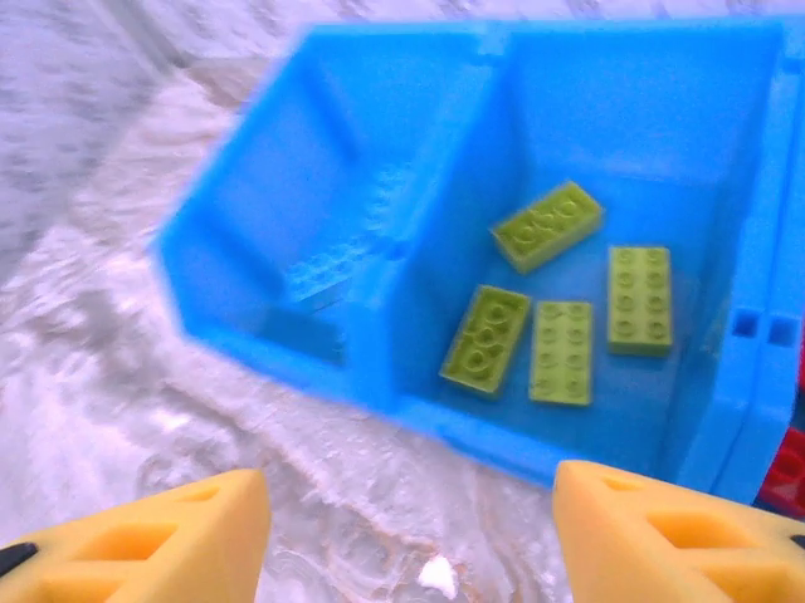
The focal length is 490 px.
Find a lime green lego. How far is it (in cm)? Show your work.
Position in the image: (555, 222)
Endpoints: (504, 254), (592, 199)
Size in pixels = sqrt((592 - 504)^2 + (254 - 199)^2) = 104 px
Physical size ≈ 6.8 cm
Depth = focal length * physical size / size in pixels = 490 * 6.8 / 104 = 32.0 cm
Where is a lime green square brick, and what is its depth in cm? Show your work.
Position in the image: (562, 325)
Endpoints: (532, 352), (591, 354)
Size in pixels = sqrt((591 - 532)^2 + (354 - 352)^2) = 59 px
Physical size ≈ 3.3 cm
Depth = focal length * physical size / size in pixels = 490 * 3.3 / 59 = 27.4 cm
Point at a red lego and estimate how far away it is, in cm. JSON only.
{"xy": [784, 484], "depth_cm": 21.6}
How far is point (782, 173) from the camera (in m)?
0.193
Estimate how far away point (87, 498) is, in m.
0.349
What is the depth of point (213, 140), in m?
0.525
